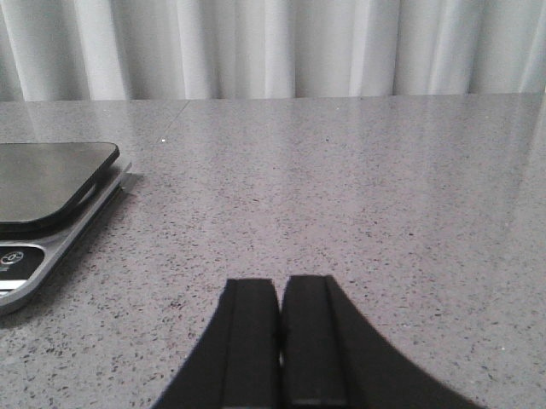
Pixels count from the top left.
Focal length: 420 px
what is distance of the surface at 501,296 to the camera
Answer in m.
0.242 meters
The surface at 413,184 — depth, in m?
0.377 meters
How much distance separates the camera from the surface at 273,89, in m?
0.673 meters
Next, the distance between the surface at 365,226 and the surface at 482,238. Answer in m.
0.080 meters
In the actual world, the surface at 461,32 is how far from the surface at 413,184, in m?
0.387 meters
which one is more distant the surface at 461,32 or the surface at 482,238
The surface at 461,32
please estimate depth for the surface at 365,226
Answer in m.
0.314 meters
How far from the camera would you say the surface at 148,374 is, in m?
0.199 meters
